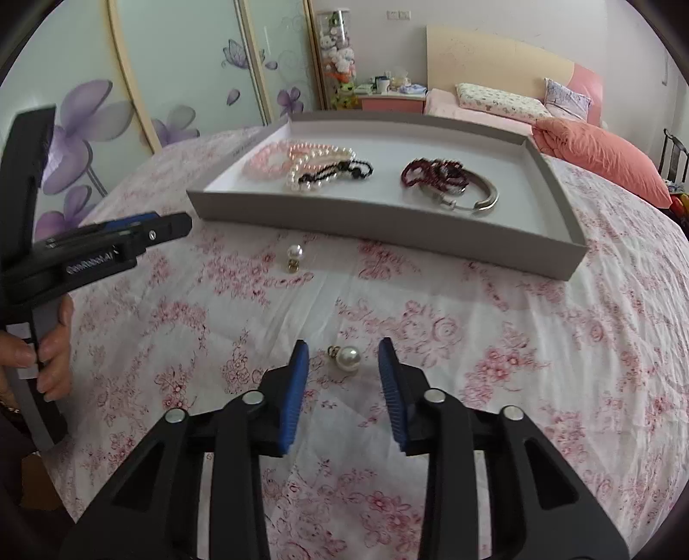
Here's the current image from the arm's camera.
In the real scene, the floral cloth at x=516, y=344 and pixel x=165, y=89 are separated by 51.3 inches, point to point.
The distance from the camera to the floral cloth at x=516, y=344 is 4.9 inches.
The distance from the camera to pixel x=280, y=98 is 55.7 inches.
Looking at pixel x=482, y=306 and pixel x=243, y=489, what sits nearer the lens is pixel x=243, y=489.
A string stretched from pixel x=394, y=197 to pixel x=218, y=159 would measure 11.2 inches.
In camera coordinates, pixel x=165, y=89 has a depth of 27.2 inches.
